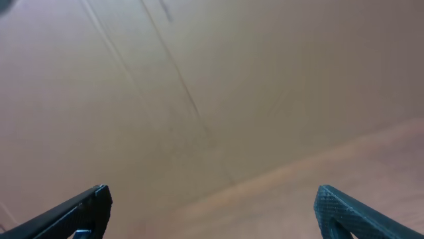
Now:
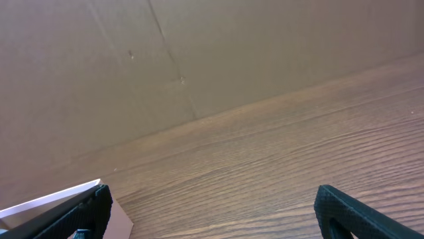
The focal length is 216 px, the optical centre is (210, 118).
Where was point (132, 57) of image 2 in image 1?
[173, 133]
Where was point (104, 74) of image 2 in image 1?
[150, 149]
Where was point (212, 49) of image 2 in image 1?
[243, 121]
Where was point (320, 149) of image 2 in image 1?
hidden
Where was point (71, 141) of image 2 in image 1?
[120, 210]
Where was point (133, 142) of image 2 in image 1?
[175, 209]
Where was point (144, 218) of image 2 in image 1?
out of view
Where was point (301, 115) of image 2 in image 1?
[338, 179]
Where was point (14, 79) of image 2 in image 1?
[78, 158]
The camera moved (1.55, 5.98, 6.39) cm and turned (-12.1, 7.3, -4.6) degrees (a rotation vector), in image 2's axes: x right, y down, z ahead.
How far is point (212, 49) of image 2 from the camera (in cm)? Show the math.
Match in image 1: (243, 121)
Lens distortion: small
With the camera's turn undone = (243, 121) rotated by (12.1, -7.3, 4.6) degrees = (217, 77)
Disparity in y = 77 - 49 = 28 px
Pixels from centre = 77 - 118 = -41 px
Depth = (focal length · move down - pixels from centre · move ahead) / disparity = (216 · 5.98 - (-41) · 6.39) / 28 = (1291.68 - (-261.99)) / 28 = 1553.67 / 28 = 55.5 cm
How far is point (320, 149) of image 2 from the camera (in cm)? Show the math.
Match in image 1: hidden, so can't triangulate
Depth ≈ 37.1 cm
